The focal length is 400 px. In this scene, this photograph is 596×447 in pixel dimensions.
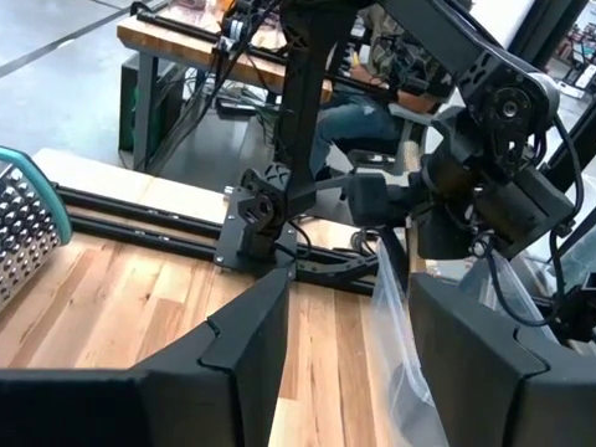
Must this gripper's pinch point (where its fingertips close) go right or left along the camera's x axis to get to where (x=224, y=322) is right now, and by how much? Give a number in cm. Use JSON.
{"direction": "left", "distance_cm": 2.9}

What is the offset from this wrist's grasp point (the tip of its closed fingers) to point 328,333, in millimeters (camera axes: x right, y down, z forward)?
(30, 142, 481)

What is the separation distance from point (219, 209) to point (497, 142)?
0.51 m

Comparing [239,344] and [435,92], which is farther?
[435,92]

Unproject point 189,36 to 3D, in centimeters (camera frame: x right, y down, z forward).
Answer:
(-40.1, -69.3, 151.0)

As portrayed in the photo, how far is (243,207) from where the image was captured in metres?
0.59

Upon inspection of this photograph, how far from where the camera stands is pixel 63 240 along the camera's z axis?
1.747 ft

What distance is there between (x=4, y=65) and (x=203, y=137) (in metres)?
1.26

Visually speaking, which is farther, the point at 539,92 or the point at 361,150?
the point at 361,150

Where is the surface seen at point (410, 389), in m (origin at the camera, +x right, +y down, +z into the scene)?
(0.134, 0.197, 0.468)

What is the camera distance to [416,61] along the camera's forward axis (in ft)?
4.71

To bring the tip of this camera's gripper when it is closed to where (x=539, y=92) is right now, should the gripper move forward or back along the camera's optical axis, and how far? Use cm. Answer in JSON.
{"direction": "forward", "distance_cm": 21.2}

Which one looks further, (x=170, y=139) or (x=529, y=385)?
(x=170, y=139)

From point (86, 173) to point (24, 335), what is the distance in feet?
1.08

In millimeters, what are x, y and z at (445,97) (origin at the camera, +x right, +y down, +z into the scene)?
(563, -482, 1511)

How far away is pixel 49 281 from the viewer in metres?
0.53

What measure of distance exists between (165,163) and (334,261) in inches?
60.02

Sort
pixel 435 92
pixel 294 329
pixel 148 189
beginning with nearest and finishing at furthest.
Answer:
pixel 294 329
pixel 148 189
pixel 435 92

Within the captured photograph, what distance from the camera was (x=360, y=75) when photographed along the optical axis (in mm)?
1685

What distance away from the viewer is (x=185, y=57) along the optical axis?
1448mm

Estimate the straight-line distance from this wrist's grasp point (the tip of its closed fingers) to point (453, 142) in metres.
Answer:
0.31

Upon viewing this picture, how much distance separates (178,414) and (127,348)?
504mm

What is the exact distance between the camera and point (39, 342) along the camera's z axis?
46.7 centimetres

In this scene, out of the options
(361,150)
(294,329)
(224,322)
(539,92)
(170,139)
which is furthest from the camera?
(170,139)

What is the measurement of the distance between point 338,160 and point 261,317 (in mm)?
1962

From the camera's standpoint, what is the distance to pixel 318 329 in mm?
592

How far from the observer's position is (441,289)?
9.1 centimetres
